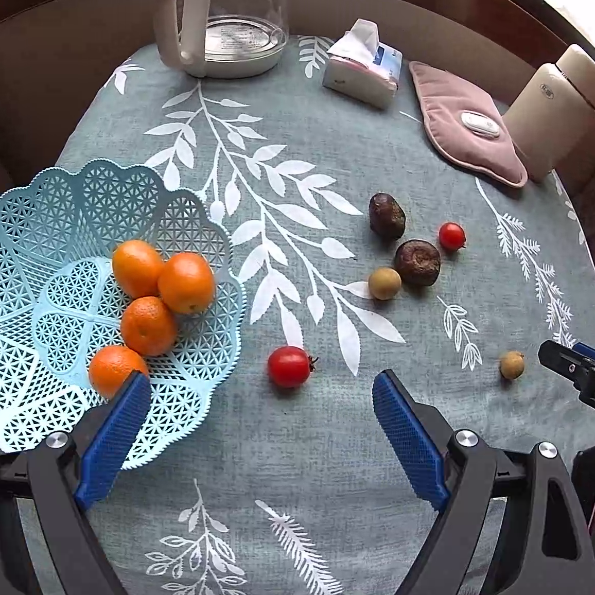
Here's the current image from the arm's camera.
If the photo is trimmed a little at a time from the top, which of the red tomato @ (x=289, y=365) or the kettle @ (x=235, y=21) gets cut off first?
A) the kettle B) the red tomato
A
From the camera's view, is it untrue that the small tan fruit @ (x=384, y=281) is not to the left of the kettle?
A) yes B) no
B
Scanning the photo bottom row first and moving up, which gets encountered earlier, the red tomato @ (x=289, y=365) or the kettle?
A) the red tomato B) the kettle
A
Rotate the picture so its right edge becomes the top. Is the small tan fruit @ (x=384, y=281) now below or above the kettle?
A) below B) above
B
